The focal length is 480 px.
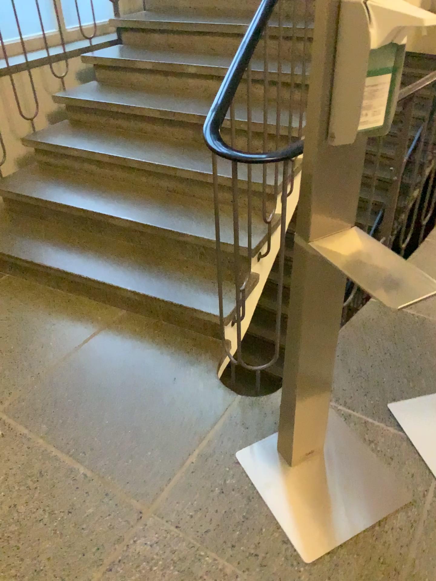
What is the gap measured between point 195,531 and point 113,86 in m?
2.64

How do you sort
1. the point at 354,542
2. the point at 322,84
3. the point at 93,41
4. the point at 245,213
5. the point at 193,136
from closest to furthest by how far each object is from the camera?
the point at 322,84 < the point at 354,542 < the point at 245,213 < the point at 193,136 < the point at 93,41

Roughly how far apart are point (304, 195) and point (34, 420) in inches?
50.8

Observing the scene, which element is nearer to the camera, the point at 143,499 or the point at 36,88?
the point at 143,499

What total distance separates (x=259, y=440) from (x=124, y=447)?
453 mm

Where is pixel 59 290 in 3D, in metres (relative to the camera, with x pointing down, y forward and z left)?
(0.03, 2.36, 0.78)

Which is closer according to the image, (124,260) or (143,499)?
(143,499)

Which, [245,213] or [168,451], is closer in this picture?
[168,451]

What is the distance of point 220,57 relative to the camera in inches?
110

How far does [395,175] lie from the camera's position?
1990 mm

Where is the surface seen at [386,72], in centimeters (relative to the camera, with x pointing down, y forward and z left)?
(-37, 84, -30)

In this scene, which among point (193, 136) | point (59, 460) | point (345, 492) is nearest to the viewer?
point (345, 492)

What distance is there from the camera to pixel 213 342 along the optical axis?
2055mm

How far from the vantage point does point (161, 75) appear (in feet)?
9.45

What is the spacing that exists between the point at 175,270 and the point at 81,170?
99 centimetres

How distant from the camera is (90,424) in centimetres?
170

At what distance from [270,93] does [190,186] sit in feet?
2.10

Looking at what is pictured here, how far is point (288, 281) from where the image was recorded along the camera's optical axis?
1178 millimetres

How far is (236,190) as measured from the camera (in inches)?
92.6

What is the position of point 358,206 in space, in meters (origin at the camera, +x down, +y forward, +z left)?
(-0.34, 2.11, -0.62)

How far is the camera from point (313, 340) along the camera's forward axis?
1.27m

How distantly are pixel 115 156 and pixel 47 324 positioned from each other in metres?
0.99

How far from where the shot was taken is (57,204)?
2.53 metres
